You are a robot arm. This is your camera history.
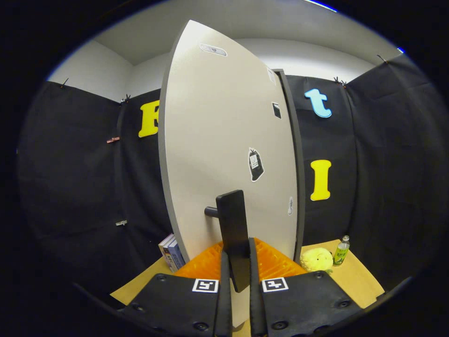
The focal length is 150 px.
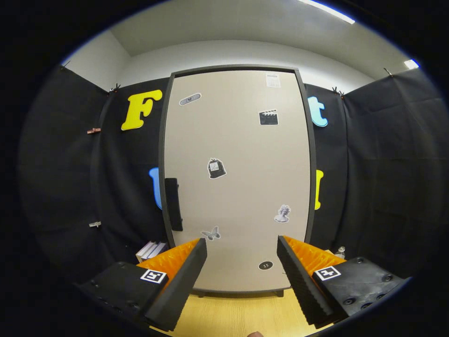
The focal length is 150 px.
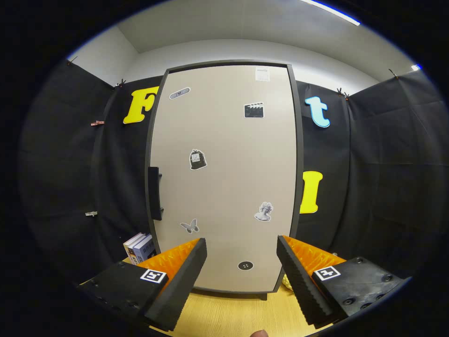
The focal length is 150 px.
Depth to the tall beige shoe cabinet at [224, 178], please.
Around 289 mm.

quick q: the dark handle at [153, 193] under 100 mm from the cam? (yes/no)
No.

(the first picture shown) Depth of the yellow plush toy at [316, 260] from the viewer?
Roughly 443 mm from the viewpoint.

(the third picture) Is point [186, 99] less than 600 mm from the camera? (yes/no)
Yes.

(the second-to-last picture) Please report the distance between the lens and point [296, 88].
The depth is 294 mm.

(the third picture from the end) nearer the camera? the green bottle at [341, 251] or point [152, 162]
That would be the green bottle at [341, 251].

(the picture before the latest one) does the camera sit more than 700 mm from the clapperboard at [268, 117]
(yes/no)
No.

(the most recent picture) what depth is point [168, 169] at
Around 305 mm.

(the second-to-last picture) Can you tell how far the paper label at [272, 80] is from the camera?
Its depth is about 299 mm.

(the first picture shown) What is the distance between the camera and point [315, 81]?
Maybe 772 mm.

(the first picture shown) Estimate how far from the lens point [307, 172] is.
The camera is 823 mm from point [307, 172].

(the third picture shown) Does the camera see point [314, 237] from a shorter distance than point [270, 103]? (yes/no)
No.

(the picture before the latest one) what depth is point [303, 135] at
I'd estimate 287 mm.

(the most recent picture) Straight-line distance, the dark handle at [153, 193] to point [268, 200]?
It's about 235 mm.

